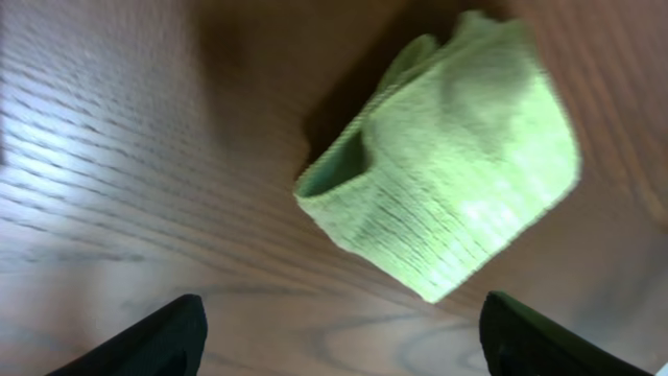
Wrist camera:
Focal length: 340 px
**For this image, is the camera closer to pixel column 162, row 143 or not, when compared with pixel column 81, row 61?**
nope

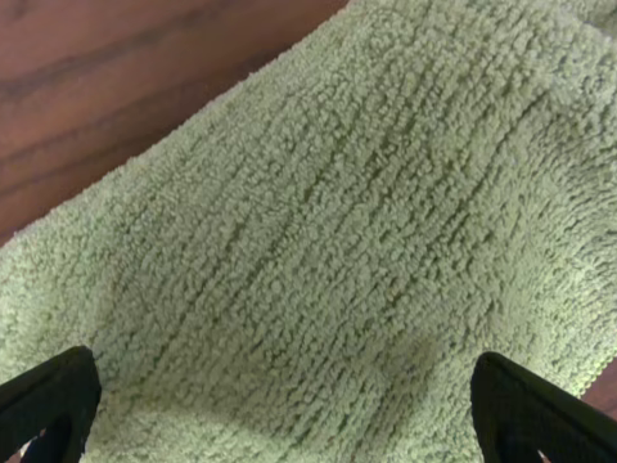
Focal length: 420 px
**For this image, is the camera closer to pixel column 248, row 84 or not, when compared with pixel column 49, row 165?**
yep

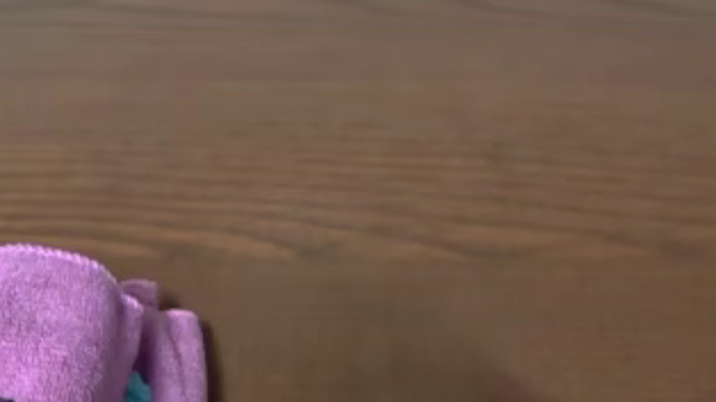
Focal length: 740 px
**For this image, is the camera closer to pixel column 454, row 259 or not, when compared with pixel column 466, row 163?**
yep

